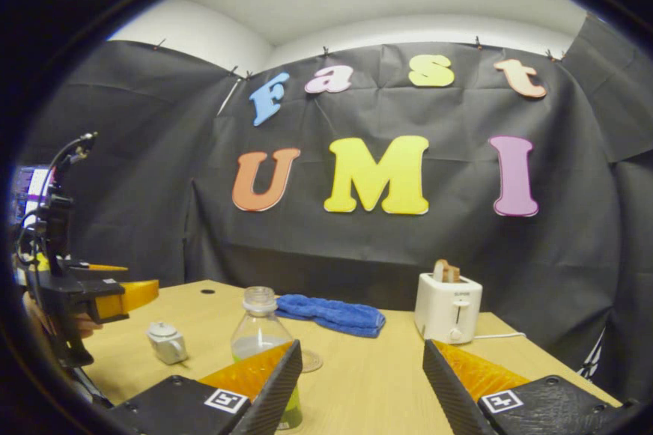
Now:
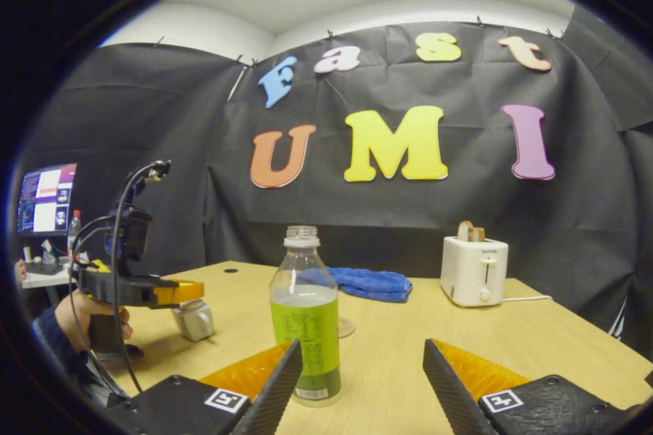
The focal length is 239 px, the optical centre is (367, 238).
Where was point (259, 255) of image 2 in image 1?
[236, 278]
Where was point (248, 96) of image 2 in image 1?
[238, 111]
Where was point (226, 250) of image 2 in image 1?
[205, 270]
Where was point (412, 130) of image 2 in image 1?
[396, 161]
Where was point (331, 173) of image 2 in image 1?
[312, 201]
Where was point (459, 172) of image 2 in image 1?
[439, 208]
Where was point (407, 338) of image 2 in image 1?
[373, 374]
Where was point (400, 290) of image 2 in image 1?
[371, 326]
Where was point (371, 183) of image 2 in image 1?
[351, 214]
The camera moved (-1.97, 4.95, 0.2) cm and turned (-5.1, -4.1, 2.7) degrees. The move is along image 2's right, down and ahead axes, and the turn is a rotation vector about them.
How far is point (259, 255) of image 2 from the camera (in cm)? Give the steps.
Same point in image 1: (236, 278)
Lens distortion: too large to triangulate
Depth ≈ 96.3 cm
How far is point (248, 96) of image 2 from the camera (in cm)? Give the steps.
Same point in image 1: (238, 111)
Lens distortion: too large to triangulate
Depth ≈ 104.5 cm
